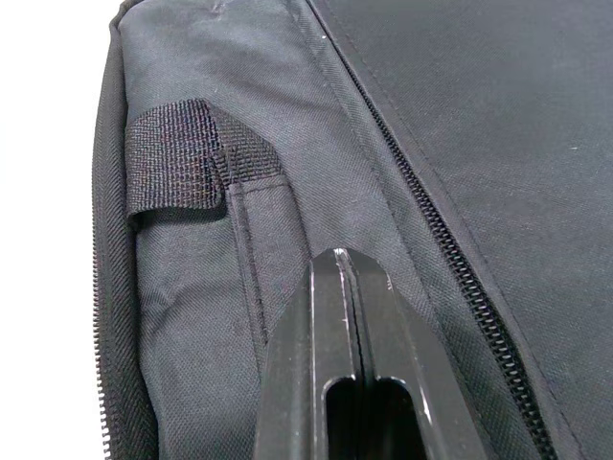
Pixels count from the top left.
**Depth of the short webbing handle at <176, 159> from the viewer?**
11.7 cm

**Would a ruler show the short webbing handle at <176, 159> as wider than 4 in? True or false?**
false

